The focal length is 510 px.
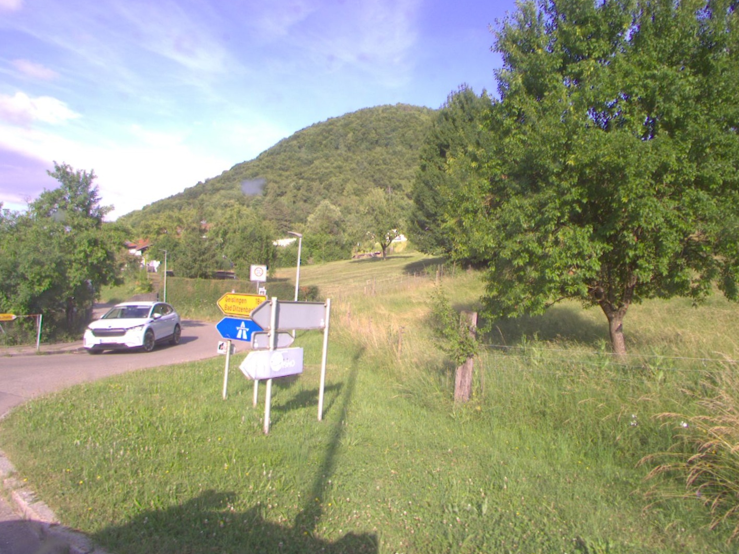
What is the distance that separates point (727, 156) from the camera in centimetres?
927

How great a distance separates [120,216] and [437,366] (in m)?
17.2

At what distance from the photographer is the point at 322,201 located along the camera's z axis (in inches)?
3080

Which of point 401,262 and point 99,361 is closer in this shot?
point 99,361

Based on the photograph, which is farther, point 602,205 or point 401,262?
point 401,262

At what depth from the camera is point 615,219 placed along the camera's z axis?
380 inches

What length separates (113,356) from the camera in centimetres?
1498

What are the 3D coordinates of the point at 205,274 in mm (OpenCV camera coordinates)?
(-13920, -206, 43923)

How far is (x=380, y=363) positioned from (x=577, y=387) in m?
5.19

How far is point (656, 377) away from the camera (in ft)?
24.9

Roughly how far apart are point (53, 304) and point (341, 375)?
12971 millimetres

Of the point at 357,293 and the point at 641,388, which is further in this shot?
the point at 357,293

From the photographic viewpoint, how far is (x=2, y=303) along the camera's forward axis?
695 inches

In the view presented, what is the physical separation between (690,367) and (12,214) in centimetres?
2095

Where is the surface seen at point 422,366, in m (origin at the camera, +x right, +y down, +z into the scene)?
(1.06, 1.73, 10.23)

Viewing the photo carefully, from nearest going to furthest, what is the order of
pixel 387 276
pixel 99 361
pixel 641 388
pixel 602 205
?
pixel 641 388
pixel 602 205
pixel 99 361
pixel 387 276

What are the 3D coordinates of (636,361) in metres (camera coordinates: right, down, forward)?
(5.21, 1.58, 9.89)

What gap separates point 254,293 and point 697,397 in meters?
26.4

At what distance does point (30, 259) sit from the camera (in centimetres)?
1713

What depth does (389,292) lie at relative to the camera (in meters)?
32.7

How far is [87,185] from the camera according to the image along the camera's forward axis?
2046 cm

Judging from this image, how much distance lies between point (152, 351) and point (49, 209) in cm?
758

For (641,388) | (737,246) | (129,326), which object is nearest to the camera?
(641,388)
